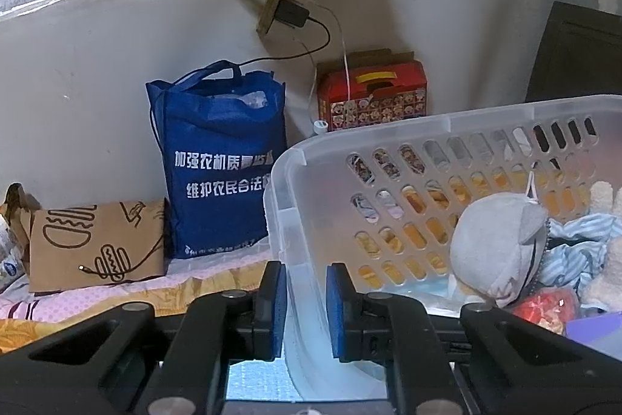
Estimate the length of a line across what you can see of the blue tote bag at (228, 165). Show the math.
Physical span ≈ 37.9 cm
Edges: (211, 63), (242, 247)
Span in pixels = √((242 − 211)² + (247 − 63)²) = 187 px
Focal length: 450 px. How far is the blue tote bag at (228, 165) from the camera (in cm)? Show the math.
Depth = focal length × physical span / span in pixels = 450 × 37.9 / 187 = 91.2 cm
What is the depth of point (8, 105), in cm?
78.3
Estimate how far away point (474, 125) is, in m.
0.274
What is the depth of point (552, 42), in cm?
112.6
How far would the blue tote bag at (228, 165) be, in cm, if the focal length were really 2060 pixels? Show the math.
Depth = focal length × physical span / span in pixels = 2060 × 37.9 / 187 = 417.5 cm
